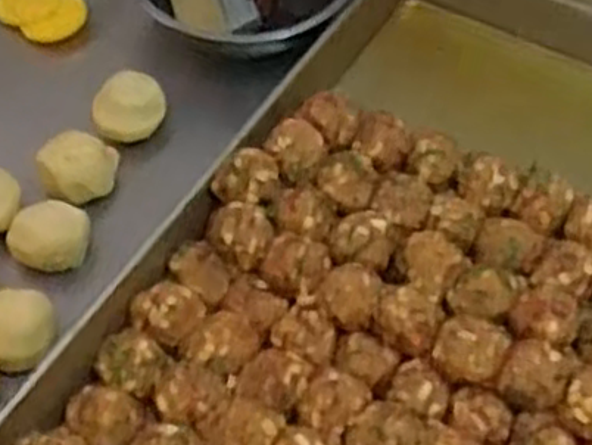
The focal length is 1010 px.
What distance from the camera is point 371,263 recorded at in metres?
0.685

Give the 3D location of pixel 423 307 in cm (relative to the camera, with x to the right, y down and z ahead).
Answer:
(8.2, 5.4, 65.2)

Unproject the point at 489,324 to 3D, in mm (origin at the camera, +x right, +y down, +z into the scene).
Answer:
(123, 65, 647)

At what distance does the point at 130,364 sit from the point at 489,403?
22.8 cm

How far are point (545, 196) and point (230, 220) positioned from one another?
0.227 meters

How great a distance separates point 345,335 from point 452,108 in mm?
318

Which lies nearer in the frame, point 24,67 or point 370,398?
point 370,398

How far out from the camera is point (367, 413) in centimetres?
62.7

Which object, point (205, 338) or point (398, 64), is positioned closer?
point (205, 338)

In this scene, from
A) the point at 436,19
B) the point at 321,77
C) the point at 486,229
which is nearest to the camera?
the point at 486,229

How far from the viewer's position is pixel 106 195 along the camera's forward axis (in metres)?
0.775

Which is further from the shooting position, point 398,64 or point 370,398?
point 398,64

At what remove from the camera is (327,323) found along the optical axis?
66.6cm

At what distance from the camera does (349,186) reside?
2.374 feet

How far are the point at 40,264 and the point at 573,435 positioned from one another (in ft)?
1.243

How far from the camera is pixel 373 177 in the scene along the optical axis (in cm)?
72.9

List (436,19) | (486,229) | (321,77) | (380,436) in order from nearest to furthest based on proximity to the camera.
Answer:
(380,436) → (486,229) → (321,77) → (436,19)

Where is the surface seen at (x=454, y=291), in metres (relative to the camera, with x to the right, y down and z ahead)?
(0.105, 0.045, 0.673)

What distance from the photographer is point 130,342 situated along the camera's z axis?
64.5cm

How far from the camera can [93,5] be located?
2.979 ft

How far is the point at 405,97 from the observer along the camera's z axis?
0.922 metres

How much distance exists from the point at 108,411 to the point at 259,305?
12.7 cm

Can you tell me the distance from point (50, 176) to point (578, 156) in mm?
442
